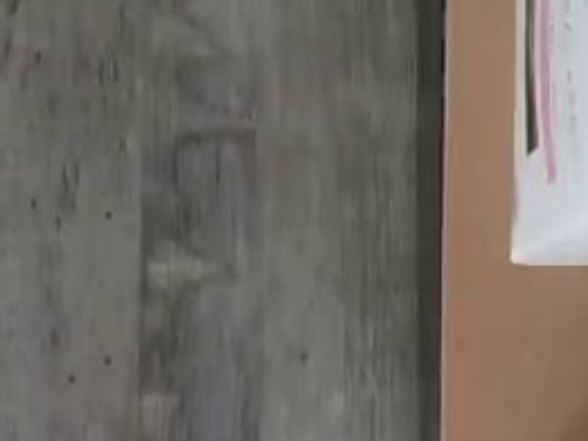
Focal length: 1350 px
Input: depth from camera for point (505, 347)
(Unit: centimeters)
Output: The depth is 38.8 cm.
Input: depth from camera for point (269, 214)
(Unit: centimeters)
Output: The depth is 46.2 cm.
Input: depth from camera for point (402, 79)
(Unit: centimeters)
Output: The depth is 47.0 cm.
